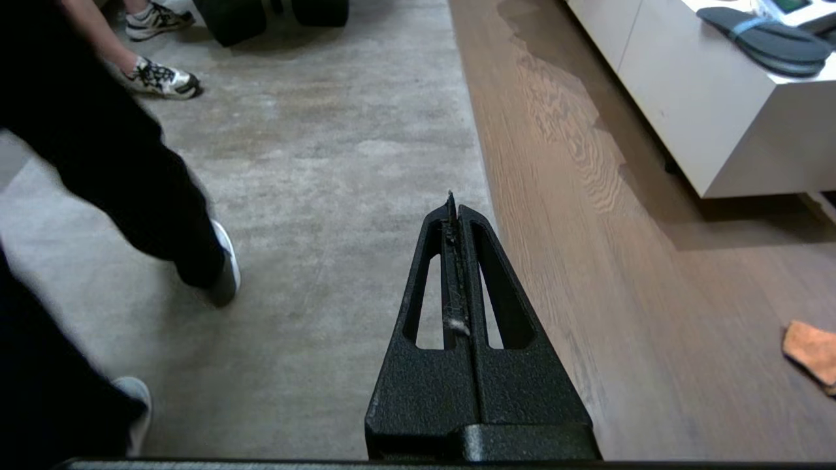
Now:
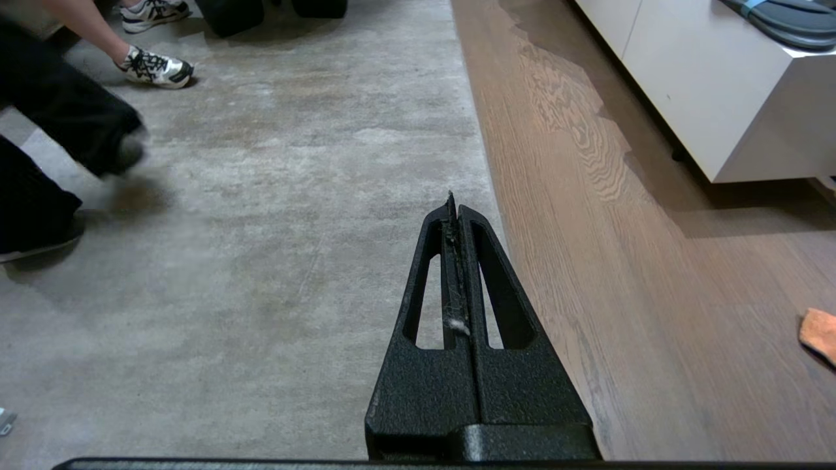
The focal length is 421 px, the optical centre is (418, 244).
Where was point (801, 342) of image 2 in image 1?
[784, 353]
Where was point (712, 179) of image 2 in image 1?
[702, 194]
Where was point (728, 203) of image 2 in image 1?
[718, 216]
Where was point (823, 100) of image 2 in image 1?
[806, 122]
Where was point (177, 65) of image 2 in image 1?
[185, 77]
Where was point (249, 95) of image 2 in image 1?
[253, 106]
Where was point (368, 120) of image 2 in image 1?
[369, 132]
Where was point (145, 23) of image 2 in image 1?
[150, 31]
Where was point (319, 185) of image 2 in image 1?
[322, 197]
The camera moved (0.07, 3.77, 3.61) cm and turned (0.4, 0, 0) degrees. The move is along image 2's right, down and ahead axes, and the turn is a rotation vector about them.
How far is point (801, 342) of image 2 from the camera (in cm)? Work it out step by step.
Same point in image 1: (784, 353)
Lens distortion: small
With the camera's turn undone = (784, 353) rotated by (-0.4, 0, 0) degrees = (785, 356)
Parallax in x = 785 - 801 = -16 px
Pixels from centre = 785 - 418 = 367 px
Depth = (focal length * move right - pixels from centre * move ahead) / parallax = (421 * 0.07 - 367 * 3.61) / (-16) = (29.47 - 1324.87) / (-16) = -1295.4 / (-16) = 81.0 cm
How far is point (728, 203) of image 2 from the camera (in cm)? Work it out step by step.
Same point in image 1: (718, 216)
Lens distortion: small
With the camera's turn undone = (718, 216) rotated by (-0.4, 0, 0) degrees = (718, 219)
Parallax in y = 219 - 203 = 16 px
Pixels from centre = 219 - 244 = -25 px
Depth = (focal length * move down - pixels from centre * move ahead) / parallax = (421 * 3.77 - (-25) * 3.61) / 16 = (1587.17 - (-90.25)) / 16 = 1677.42 / 16 = 104.8 cm
